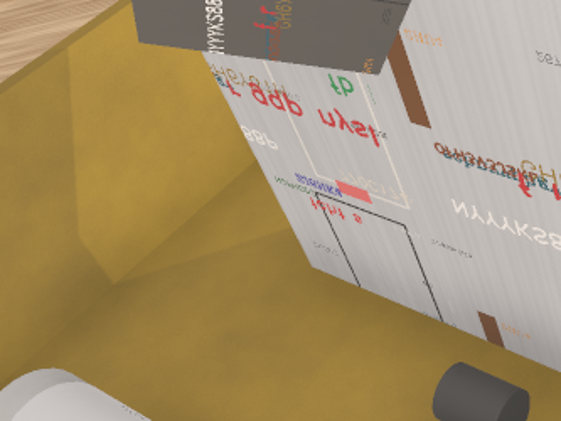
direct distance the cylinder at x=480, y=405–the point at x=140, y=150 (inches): 9
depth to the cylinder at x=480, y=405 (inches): 15
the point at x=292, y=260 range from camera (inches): 20
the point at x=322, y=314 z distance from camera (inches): 19
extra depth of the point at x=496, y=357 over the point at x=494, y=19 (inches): 6
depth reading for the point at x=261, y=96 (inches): 17
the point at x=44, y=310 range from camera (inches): 20
